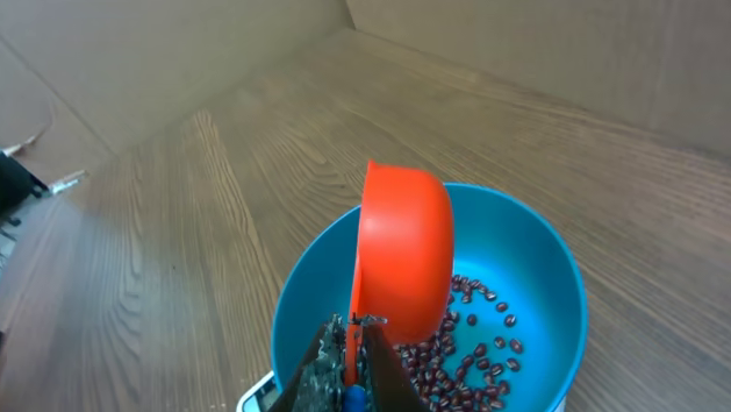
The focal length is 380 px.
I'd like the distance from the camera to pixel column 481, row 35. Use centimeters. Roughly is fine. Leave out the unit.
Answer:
48
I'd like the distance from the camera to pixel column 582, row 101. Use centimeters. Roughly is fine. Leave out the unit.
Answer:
40
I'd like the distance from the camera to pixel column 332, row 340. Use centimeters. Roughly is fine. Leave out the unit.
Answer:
8
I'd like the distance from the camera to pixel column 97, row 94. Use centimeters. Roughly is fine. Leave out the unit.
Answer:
77
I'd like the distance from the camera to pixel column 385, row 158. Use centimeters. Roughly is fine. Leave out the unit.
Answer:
47
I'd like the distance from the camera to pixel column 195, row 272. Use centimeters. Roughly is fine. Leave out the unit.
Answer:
44
